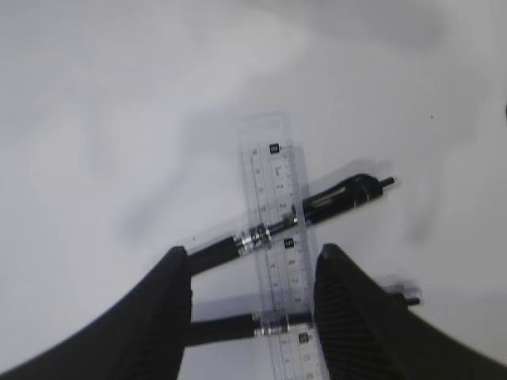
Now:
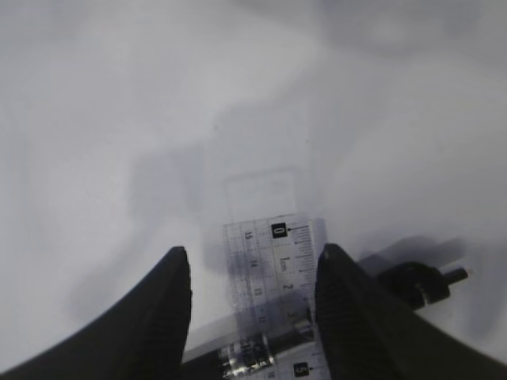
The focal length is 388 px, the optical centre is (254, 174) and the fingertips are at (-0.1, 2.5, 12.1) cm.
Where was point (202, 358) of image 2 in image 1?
[221, 242]
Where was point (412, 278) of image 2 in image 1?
[360, 183]
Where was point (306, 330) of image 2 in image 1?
[292, 220]
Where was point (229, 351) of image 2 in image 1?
[241, 234]
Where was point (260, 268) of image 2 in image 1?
[262, 177]
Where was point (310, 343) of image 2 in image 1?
[295, 226]
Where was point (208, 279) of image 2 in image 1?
[227, 189]
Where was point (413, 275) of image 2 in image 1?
[361, 182]
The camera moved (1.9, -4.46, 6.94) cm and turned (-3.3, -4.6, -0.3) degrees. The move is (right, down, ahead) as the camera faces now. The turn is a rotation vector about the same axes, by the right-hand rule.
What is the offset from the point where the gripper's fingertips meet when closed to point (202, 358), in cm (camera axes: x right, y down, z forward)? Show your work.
Match in image 1: (221, 242)
Lens distortion: small
Corrected for the turn = (221, 242) rotated by (3.3, 4.6, 0.3) degrees = (252, 219)
Shift in y = 219 - 358 = -139 px
Pixels from centre = 219 - 174 = 45 px
Depth = (focal length * move down - pixels from centre * move ahead) / shift = (388 * (-4.46) - 45 * 6.94) / (-139) = (-1730.48 - 312.3) / (-139) = -2042.78 / (-139) = 14.7 cm
Right of the camera = (x - centre x) * depth / focal length = (202 - 254) * 14.7 / 388 = -2.0 cm
Down from the camera = (y - centre y) * depth / focal length = (358 - 174) * 14.7 / 388 = 7.0 cm
From the fingertips = (right, down, depth) - fingertips = (-2.0, 7.0, 14.7) - (-0.1, 2.5, 12.1) = (-1.9, 4.5, 2.6) cm
Would closing now pinch that exact spot? no
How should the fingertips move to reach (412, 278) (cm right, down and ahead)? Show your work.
Match in image 1: (360, 183)
Lens distortion: small
Corrected for the turn = (360, 183) rotated by (3.3, 4.6, 0.3) degrees = (394, 161)
Shift in y = 161 - 278 = -117 px
Pixels from centre = 161 - 174 = -13 px
Depth = (focal length * move down - pixels from centre * move ahead) / shift = (388 * (-4.46) - (-13) * 6.94) / (-117) = (-1730.48 - (-90.22)) / (-117) = -1640.26 / (-117) = 14.0 cm
Right of the camera = (x - centre x) * depth / focal length = (412 - 254) * 14.0 / 388 = 5.7 cm
Down from the camera = (y - centre y) * depth / focal length = (278 - 174) * 14.0 / 388 = 3.8 cm
From the fingertips = (right, down, depth) - fingertips = (5.7, 3.8, 14.0) - (-0.1, 2.5, 12.1) = (5.8, 1.3, 1.9) cm
Would closing now pinch that exact spot? no
